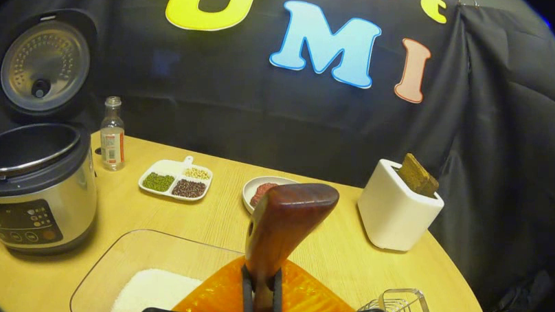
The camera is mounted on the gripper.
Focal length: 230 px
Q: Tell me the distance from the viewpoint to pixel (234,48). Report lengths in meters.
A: ~0.633 m
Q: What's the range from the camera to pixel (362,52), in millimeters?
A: ~711 mm
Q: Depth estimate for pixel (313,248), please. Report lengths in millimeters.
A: ~393 mm
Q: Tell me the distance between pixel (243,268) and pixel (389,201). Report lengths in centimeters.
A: ~42.8 cm
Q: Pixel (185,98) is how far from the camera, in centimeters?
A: ~65.9 cm
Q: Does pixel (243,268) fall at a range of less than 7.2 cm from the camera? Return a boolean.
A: False
